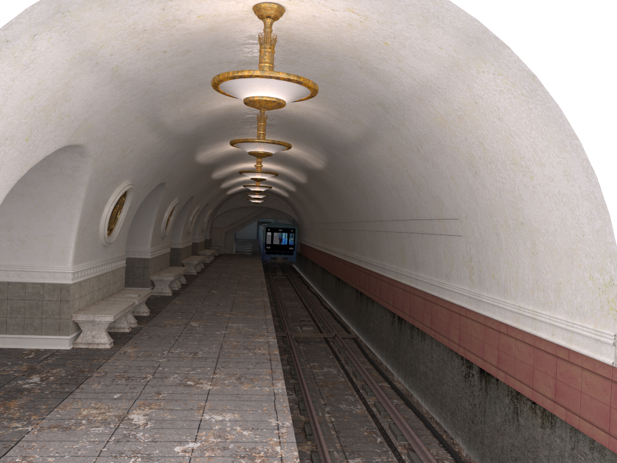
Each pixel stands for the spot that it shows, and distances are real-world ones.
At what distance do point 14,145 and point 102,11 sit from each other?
5.44 ft

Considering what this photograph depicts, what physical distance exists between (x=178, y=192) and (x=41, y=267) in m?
7.37

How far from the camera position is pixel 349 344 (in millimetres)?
13842

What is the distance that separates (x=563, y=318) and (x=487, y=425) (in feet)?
7.89

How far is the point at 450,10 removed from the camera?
4109mm

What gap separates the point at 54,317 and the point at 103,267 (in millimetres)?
1813

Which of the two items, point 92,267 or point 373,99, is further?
point 92,267

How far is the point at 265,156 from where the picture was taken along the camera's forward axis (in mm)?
8622

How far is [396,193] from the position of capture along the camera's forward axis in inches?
378

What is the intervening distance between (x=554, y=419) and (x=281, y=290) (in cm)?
2091

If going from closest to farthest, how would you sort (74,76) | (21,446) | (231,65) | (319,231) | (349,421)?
(21,446), (74,76), (231,65), (349,421), (319,231)

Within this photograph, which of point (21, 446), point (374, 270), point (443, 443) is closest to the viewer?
point (21, 446)

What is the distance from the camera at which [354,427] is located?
8417mm

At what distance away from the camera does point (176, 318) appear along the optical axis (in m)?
10.8

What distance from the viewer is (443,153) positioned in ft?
21.8

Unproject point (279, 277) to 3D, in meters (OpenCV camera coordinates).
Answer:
(-1.74, 2.75, 31.87)

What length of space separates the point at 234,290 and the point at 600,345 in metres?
12.2

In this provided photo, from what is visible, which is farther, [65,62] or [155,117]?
[155,117]

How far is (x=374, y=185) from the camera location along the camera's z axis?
35.3 feet

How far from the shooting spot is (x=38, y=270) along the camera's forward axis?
7861mm

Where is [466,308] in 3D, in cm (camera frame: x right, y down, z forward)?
(215, 104, 726)

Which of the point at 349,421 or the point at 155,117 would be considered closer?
the point at 155,117

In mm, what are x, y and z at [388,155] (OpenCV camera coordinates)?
(1292, -1224, 8647)
